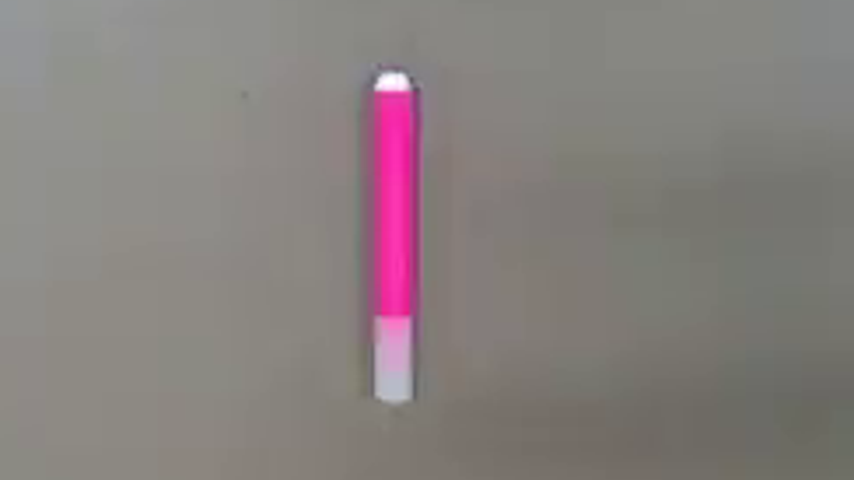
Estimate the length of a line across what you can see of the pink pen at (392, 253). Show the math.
Actual span ≈ 13.5 cm
Edges: (392, 71), (392, 401)
Span in pixels = 401 − 71 = 330 px
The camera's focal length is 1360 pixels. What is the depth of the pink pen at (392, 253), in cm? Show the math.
Distance = focal length × actual span ÷ span in pixels = 1360 × 13.5 ÷ 330 = 55.6 cm
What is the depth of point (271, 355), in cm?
57.7
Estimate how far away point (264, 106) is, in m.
0.55
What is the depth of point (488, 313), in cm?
56.8
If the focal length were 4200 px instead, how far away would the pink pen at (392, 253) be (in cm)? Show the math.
Distance = focal length × actual span ÷ span in pixels = 4200 × 13.5 ÷ 330 = 171.8 cm
